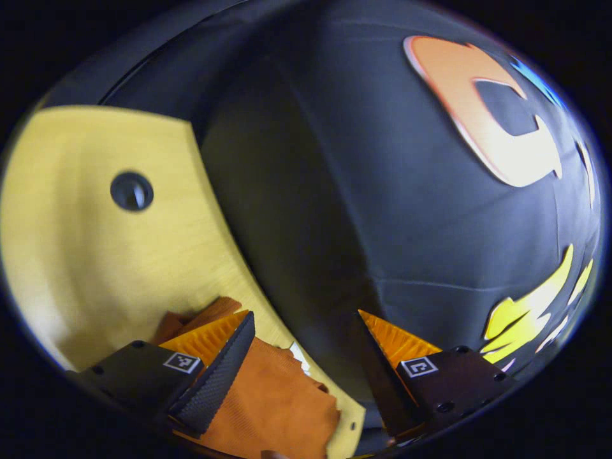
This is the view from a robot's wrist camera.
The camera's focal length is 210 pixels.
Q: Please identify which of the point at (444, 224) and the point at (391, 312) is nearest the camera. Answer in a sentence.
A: In the comparison between the point at (444, 224) and the point at (391, 312), the closer to the camera is the point at (444, 224).
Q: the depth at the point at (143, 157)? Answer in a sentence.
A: Relative to the camera, the point at (143, 157) sits at a depth of 18.0 cm.
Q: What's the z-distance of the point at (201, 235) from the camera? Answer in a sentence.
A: The depth of the point at (201, 235) is 23.9 cm.
